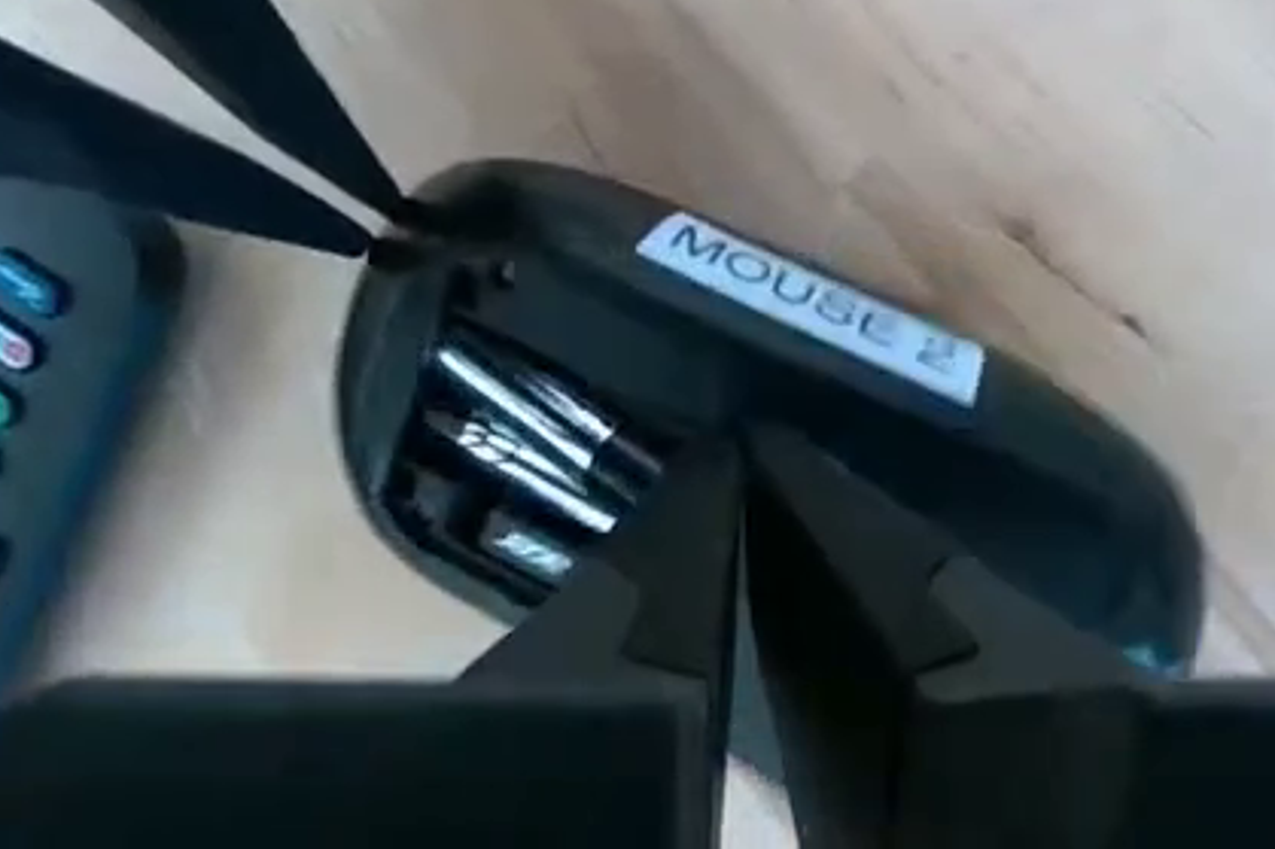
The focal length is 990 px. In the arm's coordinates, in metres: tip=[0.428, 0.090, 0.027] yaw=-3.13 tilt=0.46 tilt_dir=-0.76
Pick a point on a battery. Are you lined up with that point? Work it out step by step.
Battery: at (546, 436)
Going straight down, the gripper lands at: (806, 420)
Error right in the picture ≈ -0.025 m
Error up in the picture ≈ 0.002 m
Picture right, in the arm's axes = (cos(yaw), sin(yaw)) = (cos(-3.13), sin(-3.13)) = (-1.000, -0.012)
Picture up, in the arm's axes = (-sin(yaw), cos(yaw)) = (0.012, -1.000)
Move = error right × picture right + error up × picture up = -0.025 × (-1.000, -0.012) + 0.002 × (0.012, -1.000) = (0.025, -0.002) m
Goal = tip + move = (0.428, 0.090) + (0.025, -0.002) = (0.453, 0.088) m
Length of the move = √(0.025² + (-0.002)²) = 0.025 m
Lined up (within 0.02 m)? 0.025 ≥ 0.02, so no
